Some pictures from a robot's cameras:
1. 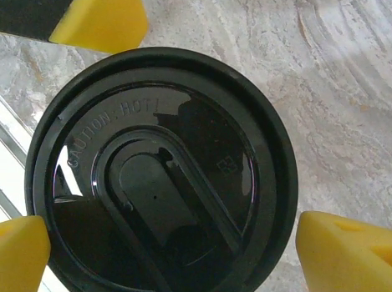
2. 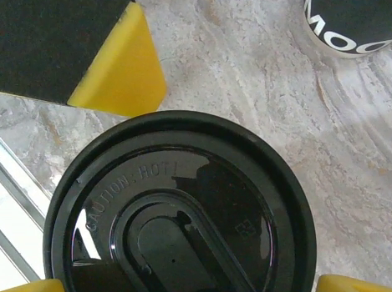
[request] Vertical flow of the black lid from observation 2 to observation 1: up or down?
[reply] Up.
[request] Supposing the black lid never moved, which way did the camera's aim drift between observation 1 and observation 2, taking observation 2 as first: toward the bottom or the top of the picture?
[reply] The bottom.
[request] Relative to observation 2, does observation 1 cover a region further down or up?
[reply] Down.
